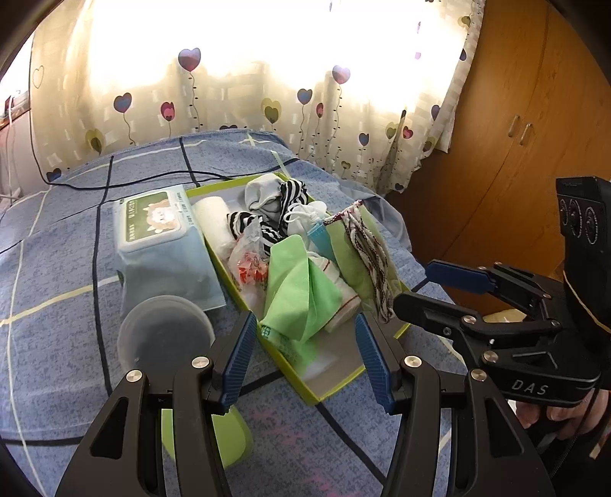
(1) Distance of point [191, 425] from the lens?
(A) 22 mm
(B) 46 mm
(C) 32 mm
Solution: B
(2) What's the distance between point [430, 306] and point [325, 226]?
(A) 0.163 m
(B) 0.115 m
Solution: B
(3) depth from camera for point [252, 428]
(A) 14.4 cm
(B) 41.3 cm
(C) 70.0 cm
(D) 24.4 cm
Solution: A
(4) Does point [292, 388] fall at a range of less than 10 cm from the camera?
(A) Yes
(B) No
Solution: B
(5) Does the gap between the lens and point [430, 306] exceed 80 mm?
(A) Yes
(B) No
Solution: A
